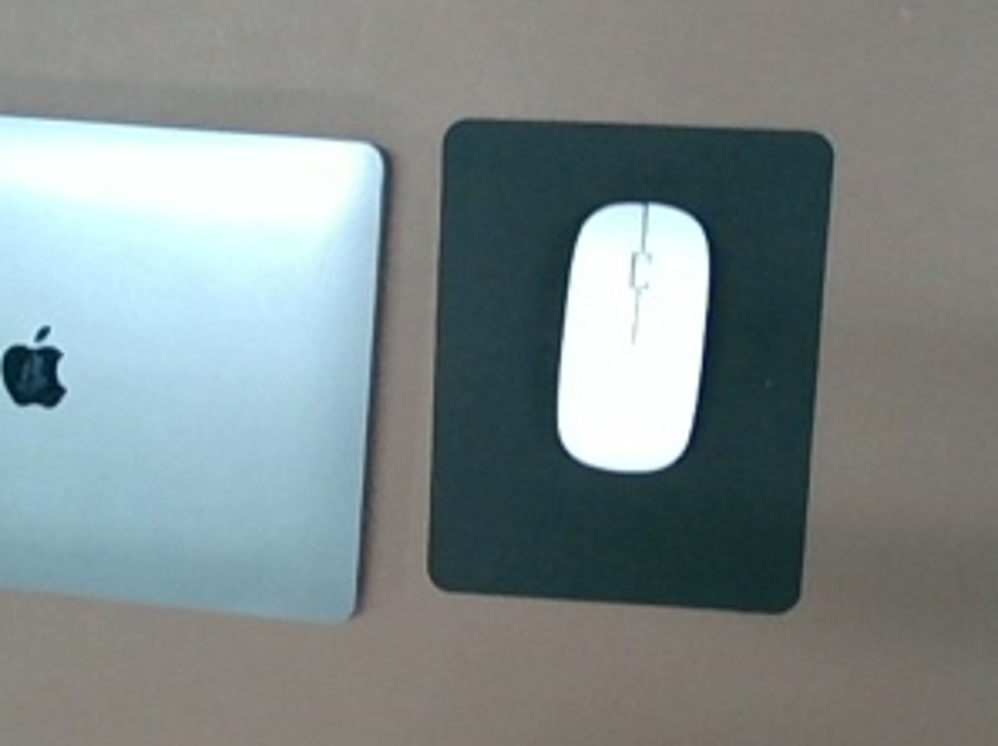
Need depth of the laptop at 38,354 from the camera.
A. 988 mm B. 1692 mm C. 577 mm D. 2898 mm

C

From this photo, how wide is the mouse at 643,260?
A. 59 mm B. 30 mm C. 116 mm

A

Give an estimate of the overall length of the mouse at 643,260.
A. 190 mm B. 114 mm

B

